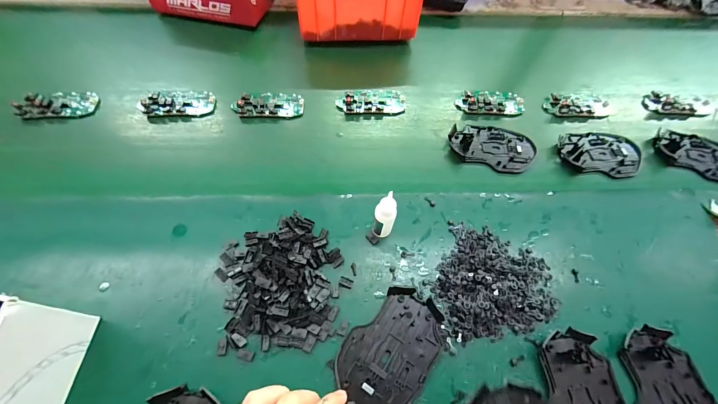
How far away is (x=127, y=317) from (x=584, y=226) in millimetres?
491

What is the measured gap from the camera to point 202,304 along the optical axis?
29.5 cm

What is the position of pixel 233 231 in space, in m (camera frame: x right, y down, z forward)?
(-0.135, 0.032, 0.328)

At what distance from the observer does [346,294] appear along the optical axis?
1.002ft

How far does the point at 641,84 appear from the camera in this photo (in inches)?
19.74

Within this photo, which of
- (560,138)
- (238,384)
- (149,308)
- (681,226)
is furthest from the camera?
(560,138)

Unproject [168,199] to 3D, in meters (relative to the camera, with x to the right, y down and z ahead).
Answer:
(-0.214, -0.002, 0.345)

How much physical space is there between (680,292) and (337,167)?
396 millimetres

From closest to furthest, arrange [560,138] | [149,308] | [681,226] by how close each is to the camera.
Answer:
[149,308] → [681,226] → [560,138]

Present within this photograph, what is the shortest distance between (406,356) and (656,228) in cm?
33.0

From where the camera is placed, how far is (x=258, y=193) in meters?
0.364

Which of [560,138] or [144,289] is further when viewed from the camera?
[560,138]

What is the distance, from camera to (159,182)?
0.360 meters

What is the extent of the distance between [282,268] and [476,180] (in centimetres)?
25.6

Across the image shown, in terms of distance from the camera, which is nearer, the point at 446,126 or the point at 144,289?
the point at 144,289

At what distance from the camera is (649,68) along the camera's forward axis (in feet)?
1.718

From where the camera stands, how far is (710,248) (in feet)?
1.144

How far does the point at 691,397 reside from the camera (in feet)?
0.901

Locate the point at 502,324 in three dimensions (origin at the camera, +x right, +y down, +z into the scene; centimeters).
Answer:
(13.9, 11.8, 29.5)

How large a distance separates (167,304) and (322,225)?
0.167 metres

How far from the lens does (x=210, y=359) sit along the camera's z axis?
0.893ft

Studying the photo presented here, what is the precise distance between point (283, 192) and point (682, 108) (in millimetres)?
598

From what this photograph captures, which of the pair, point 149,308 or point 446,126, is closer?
point 149,308
